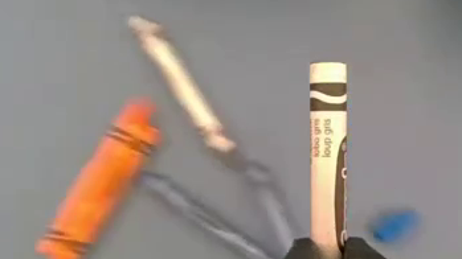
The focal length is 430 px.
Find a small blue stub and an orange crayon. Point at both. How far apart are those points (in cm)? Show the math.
Small blue stub: at (396, 225), depth ~ 22.2 cm
Orange crayon: at (101, 185), depth ~ 21.6 cm
Offset in the image plane ~ 15.1 cm
Depth offset = 22.2 - 21.6 = 0.6 cm
Distance = sqrt(offset in the image plane**2 + depth offset**2) = sqrt(15.1**2 + 0.6**2) = 15.1 cm
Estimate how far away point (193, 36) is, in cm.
22.5
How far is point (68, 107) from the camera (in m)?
0.222
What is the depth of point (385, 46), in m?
0.230
